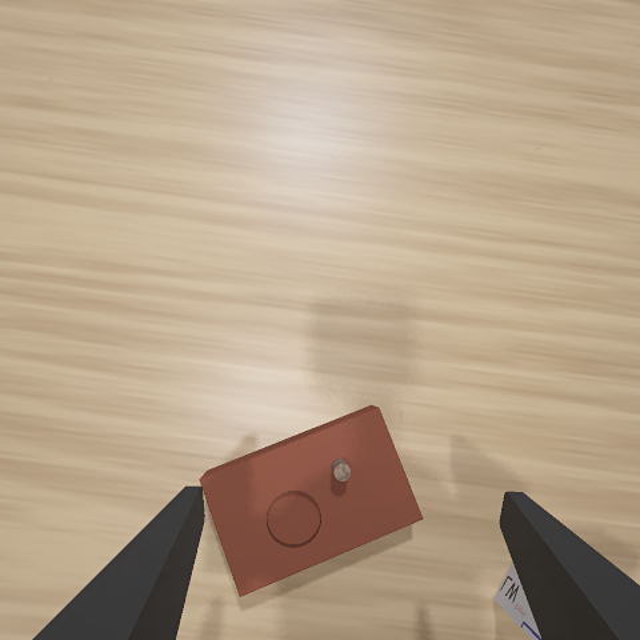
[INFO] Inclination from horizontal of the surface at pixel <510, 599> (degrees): 90
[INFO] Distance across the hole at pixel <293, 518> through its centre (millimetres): 23
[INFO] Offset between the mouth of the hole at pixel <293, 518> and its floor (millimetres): 4
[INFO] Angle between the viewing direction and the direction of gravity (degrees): 8
